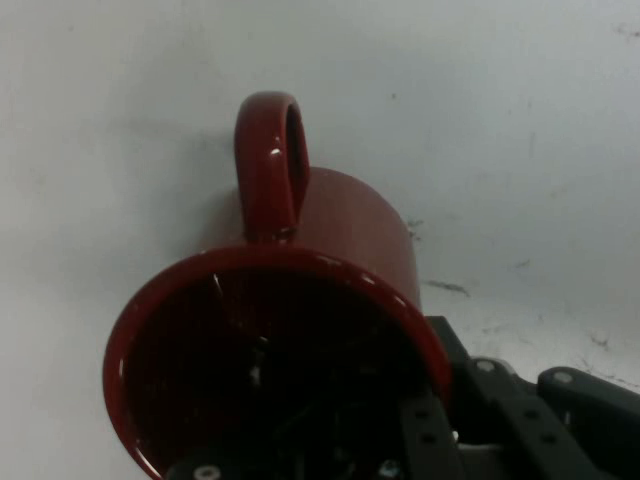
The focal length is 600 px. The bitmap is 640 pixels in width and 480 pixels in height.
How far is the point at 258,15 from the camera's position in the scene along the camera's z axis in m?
0.217

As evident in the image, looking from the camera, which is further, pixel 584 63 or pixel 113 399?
pixel 584 63

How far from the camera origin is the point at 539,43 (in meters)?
0.213

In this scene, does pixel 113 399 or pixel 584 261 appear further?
pixel 584 261

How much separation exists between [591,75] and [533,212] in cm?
5.3

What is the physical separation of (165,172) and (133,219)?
2.5cm

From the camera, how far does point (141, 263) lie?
255mm

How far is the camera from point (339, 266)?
12.3 cm

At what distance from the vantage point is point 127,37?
0.737 feet

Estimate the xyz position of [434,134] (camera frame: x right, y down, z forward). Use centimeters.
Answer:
(4.3, -3.9, 22.6)

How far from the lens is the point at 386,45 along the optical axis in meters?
0.218

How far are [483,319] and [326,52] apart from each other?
0.124 metres

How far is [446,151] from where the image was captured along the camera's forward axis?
0.748 ft

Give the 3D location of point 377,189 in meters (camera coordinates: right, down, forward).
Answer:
(0.022, -0.019, 0.235)

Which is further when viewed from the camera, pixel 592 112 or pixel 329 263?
pixel 592 112

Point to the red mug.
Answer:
(329,241)

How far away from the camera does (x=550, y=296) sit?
9.61 inches

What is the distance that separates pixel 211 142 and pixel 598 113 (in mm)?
143
